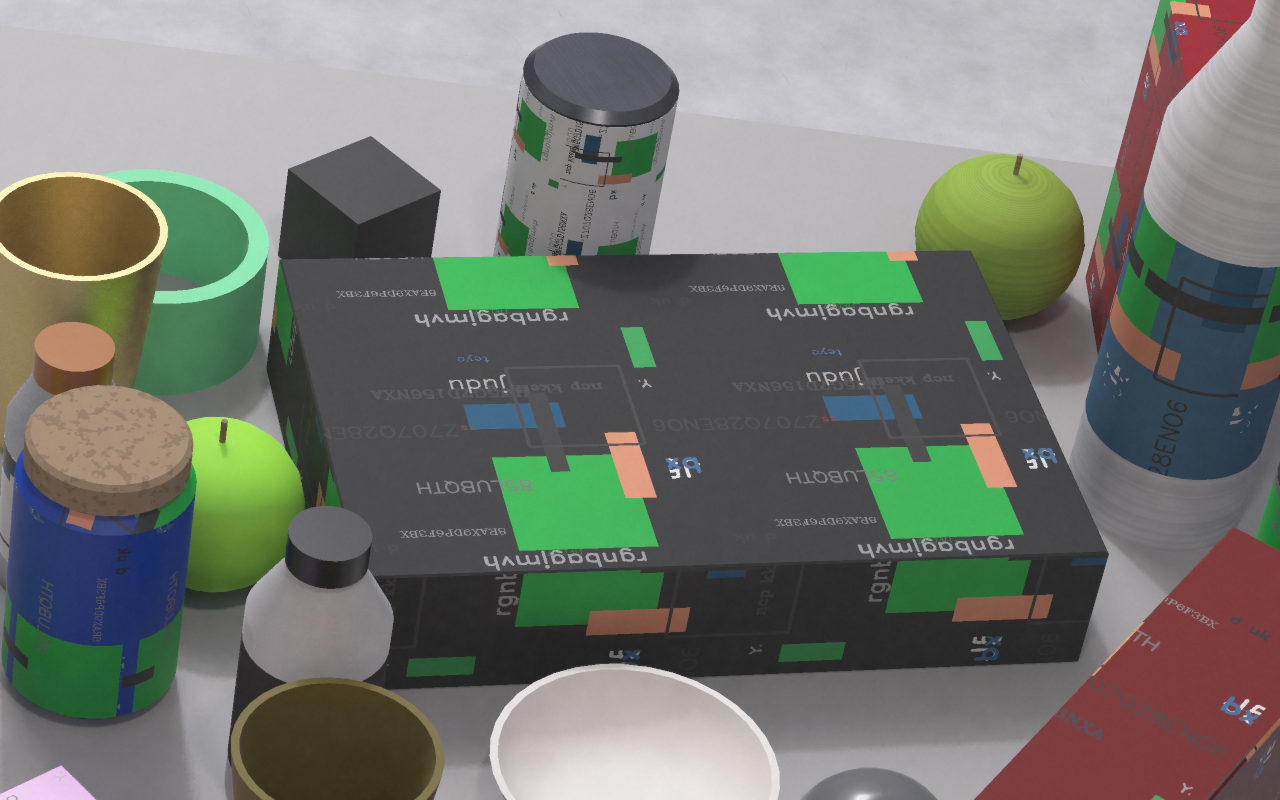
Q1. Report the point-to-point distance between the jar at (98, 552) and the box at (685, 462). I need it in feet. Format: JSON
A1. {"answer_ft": 0.8}

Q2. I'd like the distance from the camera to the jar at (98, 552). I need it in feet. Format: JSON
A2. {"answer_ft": 5.0}

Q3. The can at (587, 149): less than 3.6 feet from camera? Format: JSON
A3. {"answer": false}

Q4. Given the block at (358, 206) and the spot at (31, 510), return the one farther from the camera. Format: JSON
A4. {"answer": "block at (358, 206)"}

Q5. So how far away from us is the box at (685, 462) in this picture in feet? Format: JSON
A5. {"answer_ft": 5.4}

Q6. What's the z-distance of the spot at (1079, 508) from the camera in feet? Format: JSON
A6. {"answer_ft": 5.5}

